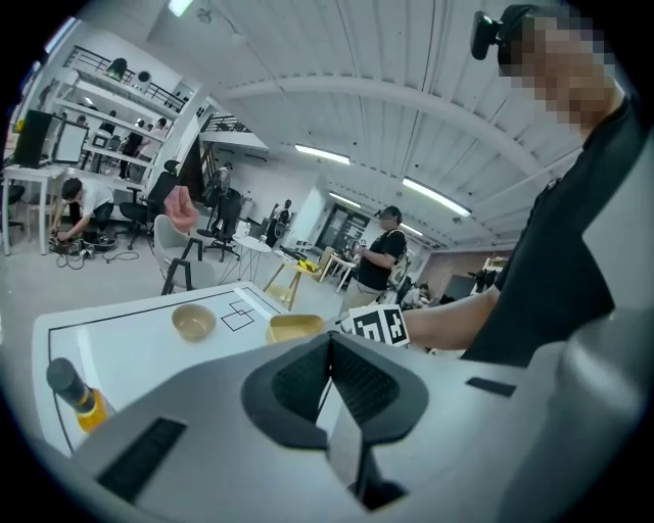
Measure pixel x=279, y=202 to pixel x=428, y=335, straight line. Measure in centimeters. 506.5 cm
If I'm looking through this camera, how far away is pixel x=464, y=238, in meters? 3.552 m
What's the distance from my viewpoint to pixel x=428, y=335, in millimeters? 256 mm
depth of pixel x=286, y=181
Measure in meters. 4.491 m
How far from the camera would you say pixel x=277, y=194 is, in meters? 4.575 m
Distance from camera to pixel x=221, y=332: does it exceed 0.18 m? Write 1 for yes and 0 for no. 1
